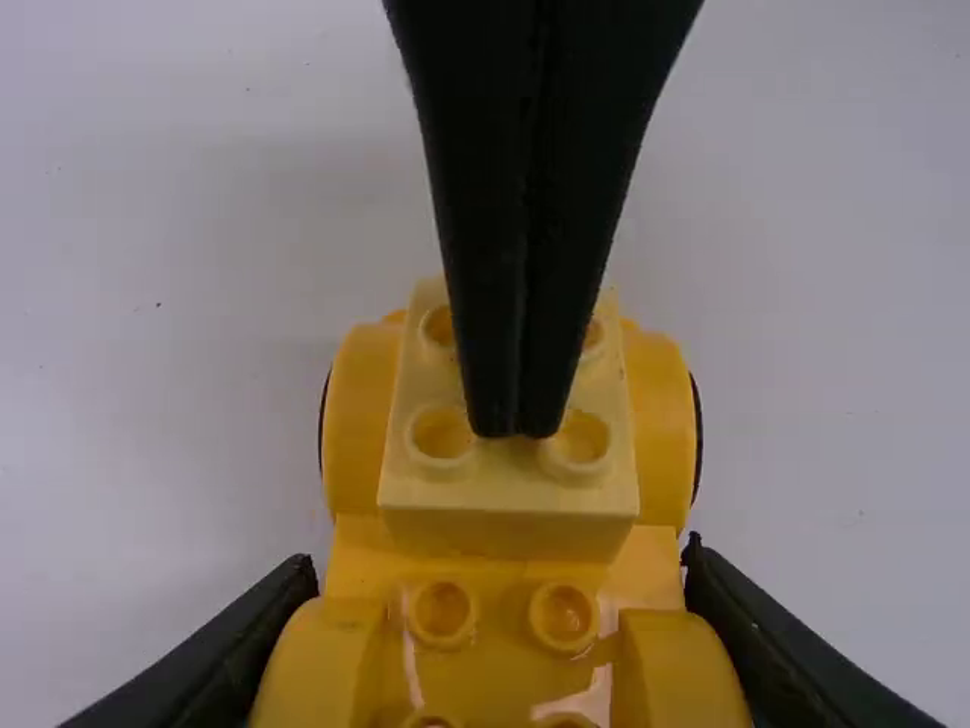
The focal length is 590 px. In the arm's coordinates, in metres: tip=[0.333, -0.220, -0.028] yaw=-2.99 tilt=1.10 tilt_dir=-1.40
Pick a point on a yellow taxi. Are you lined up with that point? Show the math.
Yellow taxi: at (506, 587)
Spot straight below the gripper: (501, 584)
Gap right in the image ≈ 0.001 m
Gap up in the image ≈ -0.004 m
Image right, in the arm's axes = (cos(yaw), sin(yaw)) = (cos(-2.99), sin(-2.99)) = (-0.989, -0.151)
Image up, in the arm's axes = (-sin(yaw), cos(yaw)) = (0.151, -0.989)
Move = gap right · image right + gap up · image up = 0.001 · (-0.989, -0.151) + (-0.004) · (0.151, -0.989) = (-0.002, 0.004) m
Goal = tip + move = (0.333, -0.220) + (-0.002, 0.004) = (0.331, -0.216) m
Distance to move = √((-0.002)² + 0.004²) = 0.004 m
Lined up (within 0.02 m)? 0.004 < 0.02, so yes
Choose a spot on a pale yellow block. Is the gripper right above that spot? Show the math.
Pale yellow block: at (510, 489)
Spot straight below the gripper: (501, 584)
Gap right in the image ≈ 0.002 m
Gap up in the image ≈ 0.003 m
Image right, in the arm's axes = (cos(yaw), sin(yaw)) = (cos(-2.99), sin(-2.99)) = (-0.989, -0.151)
Image up, in the arm's axes = (-sin(yaw), cos(yaw)) = (0.151, -0.989)
Move = gap right · image right + gap up · image up = 0.002 · (-0.989, -0.151) + 0.003 · (0.151, -0.989) = (-0.002, -0.003) m
Goal = tip + move = (0.333, -0.220) + (-0.002, -0.003) = (0.331, -0.223) m
Distance to move = √((-0.002)² + (-0.003)²) = 0.004 m
Lined up (within 0.02 m)? 0.004 < 0.02, so yes
